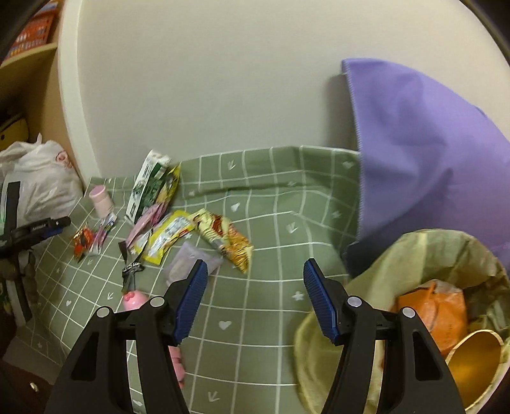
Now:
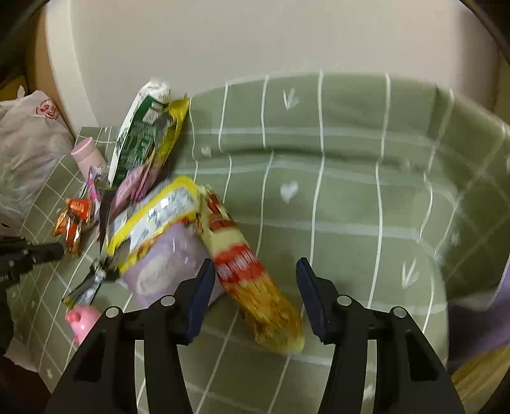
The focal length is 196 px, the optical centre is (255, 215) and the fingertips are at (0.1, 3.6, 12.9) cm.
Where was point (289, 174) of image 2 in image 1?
[235, 199]
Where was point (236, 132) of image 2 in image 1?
[207, 182]
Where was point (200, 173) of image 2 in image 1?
[188, 206]
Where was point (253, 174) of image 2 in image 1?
[218, 202]
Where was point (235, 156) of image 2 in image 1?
[208, 195]
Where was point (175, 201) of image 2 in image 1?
[179, 222]
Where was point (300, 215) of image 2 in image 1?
[241, 216]
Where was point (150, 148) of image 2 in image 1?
[157, 193]
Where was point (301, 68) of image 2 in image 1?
[237, 145]
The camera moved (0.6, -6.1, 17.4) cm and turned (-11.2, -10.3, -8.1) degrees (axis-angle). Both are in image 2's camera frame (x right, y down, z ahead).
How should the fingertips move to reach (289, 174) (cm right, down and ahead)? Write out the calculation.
Match in image 1: (235, 199)
Lens distortion: small
Without the rotation = (235, 199) rotated by (11.2, 10.3, 8.1) degrees = (276, 159)
Parallax in y = 159 - 174 = -15 px
Pixels from centre = 159 - 215 = -56 px
Depth = (focal length * move down - pixels from centre * move ahead) / parallax = (196 * (-6.1) - (-56) * 17.4) / (-15) = (-1195.6 - (-974.4)) / (-15) = -221.2 / (-15) = 14.7 cm
Right of the camera = (x - centre x) * depth / focal length = (289 - 255) * 14.7 / 196 = 2.5 cm
Down from the camera = (y - centre y) * depth / focal length = (174 - 215) * 14.7 / 196 = -3.1 cm
From the fingertips = (right, down, depth) - fingertips = (2.5, -3.1, 14.7) - (0.1, 3.6, 12.9) = (2.4, -6.7, 1.8) cm
Would closing now pinch that exact spot? no
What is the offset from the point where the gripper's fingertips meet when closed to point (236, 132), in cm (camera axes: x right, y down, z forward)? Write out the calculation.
Match in image 1: (207, 182)
Lens distortion: small
Without the rotation = (207, 182) rotated by (11.2, 10.3, 8.1) degrees = (249, 138)
Parallax in x = 249 - 236 = 13 px
Pixels from centre = 249 - 255 = -6 px
Depth = (focal length * move right - pixels from centre * move ahead) / parallax = (196 * 0.6 - (-6) * 17.4) / 13 = (117.6 - (-104.4)) / 13 = 222 / 13 = 17.1 cm
Right of the camera ≈ -1.8 cm
Down from the camera ≈ -7.8 cm
From the fingertips = (right, down, depth) - fingertips = (-1.8, -7.8, 17.1) - (0.1, 3.6, 12.9) = (-1.9, -11.4, 4.2) cm
Would closing now pinch that exact spot? no
